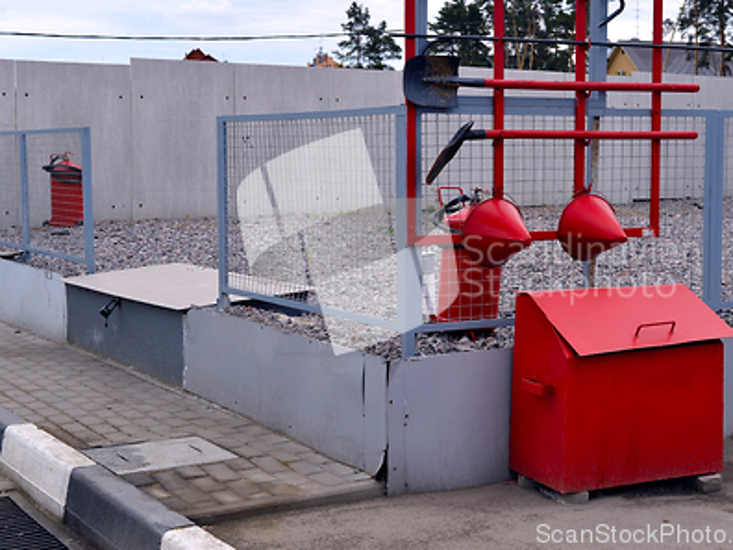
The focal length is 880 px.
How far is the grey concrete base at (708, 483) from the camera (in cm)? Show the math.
Endpoints: (689, 484), (722, 479)
Actual span ≈ 17.6 cm
Apparent span = √((722 - 689)² + (484 - 479)²) = 33 px
Depth = focal length · actual span / apparent span = 880 · 17.6 / 33 = 469.3 cm
